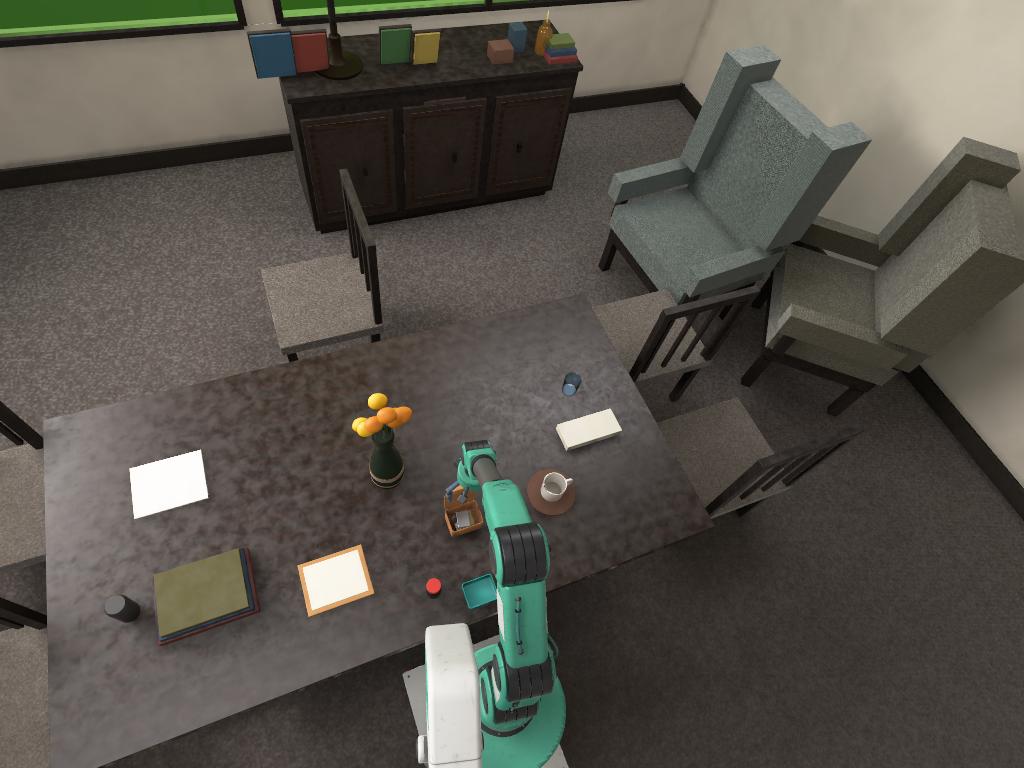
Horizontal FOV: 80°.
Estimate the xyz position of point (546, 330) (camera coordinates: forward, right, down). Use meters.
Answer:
(2.762, 0.157, -0.244)

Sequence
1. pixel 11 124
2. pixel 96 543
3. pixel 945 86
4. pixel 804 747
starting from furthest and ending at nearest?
pixel 11 124
pixel 945 86
pixel 804 747
pixel 96 543

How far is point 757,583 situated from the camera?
3037mm

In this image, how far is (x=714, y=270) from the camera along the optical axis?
10.330 feet

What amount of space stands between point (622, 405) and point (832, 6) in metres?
3.061

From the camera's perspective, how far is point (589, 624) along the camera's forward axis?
2.830 m

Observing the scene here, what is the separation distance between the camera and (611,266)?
13.357 feet

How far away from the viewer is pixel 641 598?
292.4 centimetres

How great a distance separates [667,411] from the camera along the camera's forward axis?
3.513 meters

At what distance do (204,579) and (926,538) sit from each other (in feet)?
11.541

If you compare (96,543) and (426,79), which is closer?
(96,543)

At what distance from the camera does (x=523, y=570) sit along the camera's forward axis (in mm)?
1213

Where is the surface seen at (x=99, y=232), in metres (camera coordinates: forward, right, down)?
(3.675, -2.504, -0.920)

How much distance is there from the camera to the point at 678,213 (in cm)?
363.8

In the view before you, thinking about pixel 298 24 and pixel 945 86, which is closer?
pixel 945 86

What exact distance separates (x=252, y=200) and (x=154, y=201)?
589mm

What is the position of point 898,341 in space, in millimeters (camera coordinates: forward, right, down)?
(2992, 1911, -210)

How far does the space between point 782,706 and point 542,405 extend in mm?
1771

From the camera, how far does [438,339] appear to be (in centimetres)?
265.9

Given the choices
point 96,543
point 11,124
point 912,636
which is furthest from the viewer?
point 11,124

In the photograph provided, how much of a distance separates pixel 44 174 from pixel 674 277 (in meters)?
3.902

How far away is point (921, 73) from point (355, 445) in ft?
11.858
